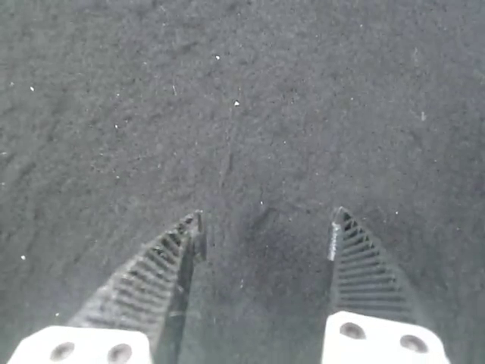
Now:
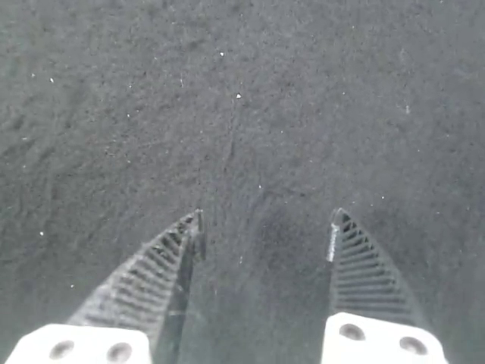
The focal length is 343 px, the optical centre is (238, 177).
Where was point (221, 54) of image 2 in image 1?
[217, 57]
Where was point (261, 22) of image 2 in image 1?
[260, 21]
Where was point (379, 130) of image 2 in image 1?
[391, 139]
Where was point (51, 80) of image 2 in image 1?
[32, 88]
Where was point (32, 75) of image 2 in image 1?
[11, 84]
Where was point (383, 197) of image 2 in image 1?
[396, 212]
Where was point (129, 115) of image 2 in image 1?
[117, 126]
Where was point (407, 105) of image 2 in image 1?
[422, 111]
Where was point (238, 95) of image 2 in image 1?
[236, 103]
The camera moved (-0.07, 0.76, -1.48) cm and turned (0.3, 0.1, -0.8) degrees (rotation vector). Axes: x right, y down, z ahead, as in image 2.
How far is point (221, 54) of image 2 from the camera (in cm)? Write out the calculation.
In image 1: (217, 57)
Lens distortion: small
Corrected for the turn = (217, 57) rotated by (-0.3, -0.1, 0.8) degrees = (218, 59)
Shift in y = 59 - 54 = 5 px, too small to triangulate
Estimated depth ≈ 17.4 cm
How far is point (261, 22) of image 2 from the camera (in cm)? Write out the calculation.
In image 1: (260, 21)
Lens distortion: small
Corrected for the turn = (260, 21) rotated by (-0.3, -0.1, 0.8) degrees = (262, 23)
Shift in x = 262 - 261 = 1 px, too small to triangulate
Estimated depth ≈ 17.6 cm
